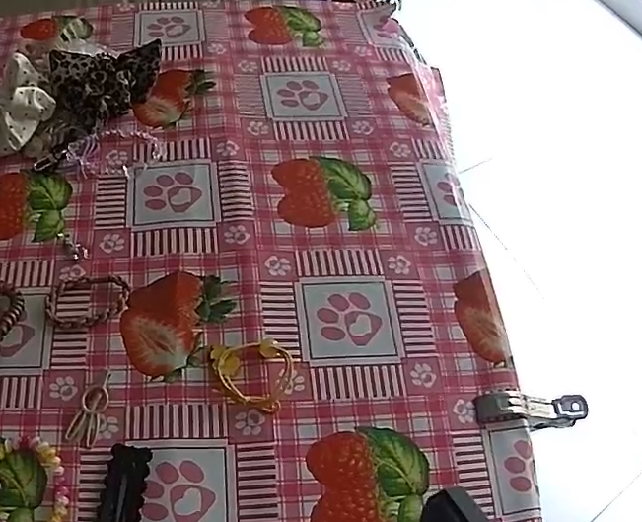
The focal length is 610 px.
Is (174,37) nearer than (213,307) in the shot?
No

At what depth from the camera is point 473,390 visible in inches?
17.04

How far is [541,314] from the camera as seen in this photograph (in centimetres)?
122.0

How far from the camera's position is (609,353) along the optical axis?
3.930ft

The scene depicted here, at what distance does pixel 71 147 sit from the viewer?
0.49 m

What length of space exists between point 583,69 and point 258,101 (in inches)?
62.79

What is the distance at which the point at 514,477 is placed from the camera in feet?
1.31

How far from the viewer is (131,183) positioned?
488 mm

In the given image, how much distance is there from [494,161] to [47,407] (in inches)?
50.71

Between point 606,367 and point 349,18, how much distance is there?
0.91m

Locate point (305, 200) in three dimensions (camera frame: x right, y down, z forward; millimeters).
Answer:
(-12, -50, 504)

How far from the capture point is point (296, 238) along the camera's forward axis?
0.48 m

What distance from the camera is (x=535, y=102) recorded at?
161.9 centimetres

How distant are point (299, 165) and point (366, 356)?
0.18 metres

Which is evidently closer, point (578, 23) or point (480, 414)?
point (480, 414)

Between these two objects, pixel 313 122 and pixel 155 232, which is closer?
pixel 155 232

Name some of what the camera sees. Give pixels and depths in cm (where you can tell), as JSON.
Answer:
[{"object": "long black hair clip", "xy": [120, 504], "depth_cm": 33.6}, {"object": "bead bracelet", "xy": [25, 489]}, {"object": "white scrunchie", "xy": [15, 116], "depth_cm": 47.3}, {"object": "yellow bracelet", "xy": [253, 373]}, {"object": "braided bracelet", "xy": [89, 299]}, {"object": "leopard scrunchie", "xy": [101, 77], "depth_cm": 51.0}]

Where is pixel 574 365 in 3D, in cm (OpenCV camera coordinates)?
(53.3, 19.5, 116.5)
